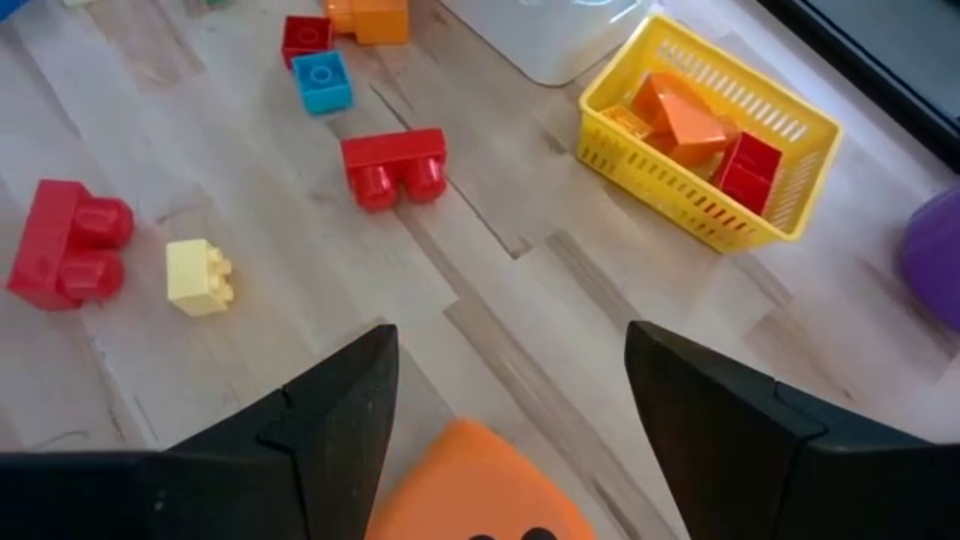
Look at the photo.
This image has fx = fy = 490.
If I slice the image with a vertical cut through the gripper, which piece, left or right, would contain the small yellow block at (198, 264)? left
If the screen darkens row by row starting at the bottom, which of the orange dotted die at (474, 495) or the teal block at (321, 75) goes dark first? the orange dotted die
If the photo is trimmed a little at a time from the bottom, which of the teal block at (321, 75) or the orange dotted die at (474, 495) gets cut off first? the orange dotted die
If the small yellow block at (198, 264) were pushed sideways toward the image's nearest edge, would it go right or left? left
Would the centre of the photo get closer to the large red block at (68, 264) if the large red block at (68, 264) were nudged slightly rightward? yes
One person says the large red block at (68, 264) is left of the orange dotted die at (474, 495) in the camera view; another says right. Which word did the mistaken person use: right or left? right
